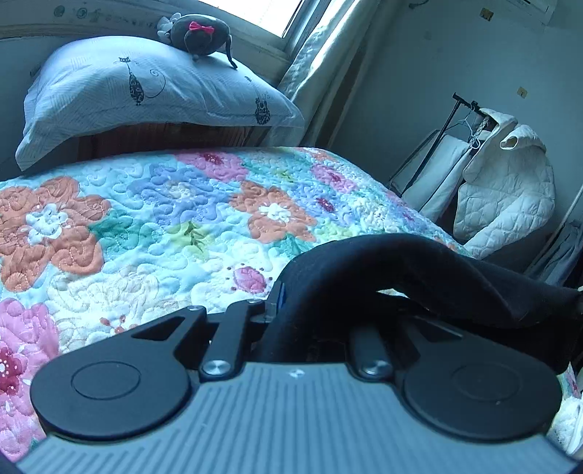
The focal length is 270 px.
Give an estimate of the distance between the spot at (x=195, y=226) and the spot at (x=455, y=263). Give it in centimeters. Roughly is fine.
Approximately 33 cm.
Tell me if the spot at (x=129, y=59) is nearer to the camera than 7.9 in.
No.
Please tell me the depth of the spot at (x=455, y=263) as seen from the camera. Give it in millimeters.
Approximately 88 mm.
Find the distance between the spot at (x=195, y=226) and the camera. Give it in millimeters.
Approximately 353 mm.
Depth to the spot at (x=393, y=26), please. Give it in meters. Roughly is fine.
Approximately 1.22 m.
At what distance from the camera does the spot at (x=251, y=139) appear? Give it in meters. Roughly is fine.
Approximately 0.70 m.
